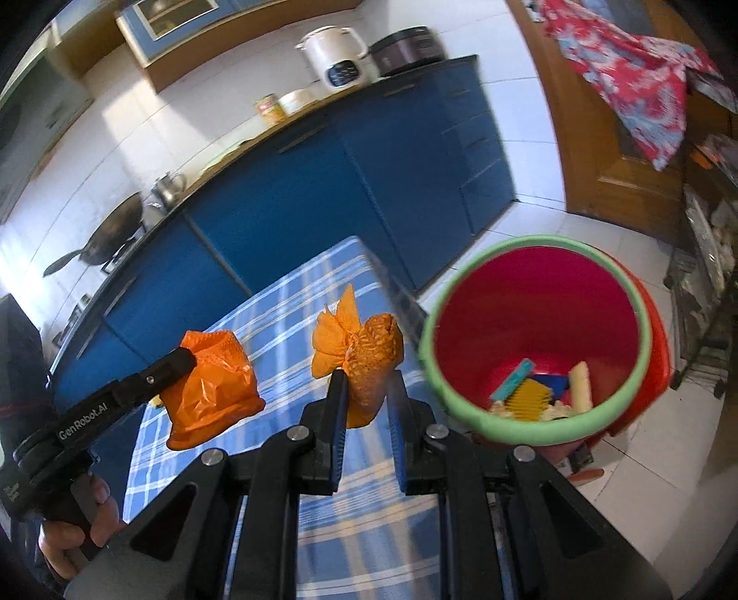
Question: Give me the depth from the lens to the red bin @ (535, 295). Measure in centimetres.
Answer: 33.7 centimetres

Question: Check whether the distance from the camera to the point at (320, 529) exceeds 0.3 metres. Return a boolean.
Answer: False

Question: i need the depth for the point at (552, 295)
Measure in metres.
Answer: 0.323 metres

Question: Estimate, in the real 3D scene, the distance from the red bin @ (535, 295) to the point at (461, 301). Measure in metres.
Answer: 0.114 metres

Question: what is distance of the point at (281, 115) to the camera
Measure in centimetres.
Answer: 70.8 centimetres

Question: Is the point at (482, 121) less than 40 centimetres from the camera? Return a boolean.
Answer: False

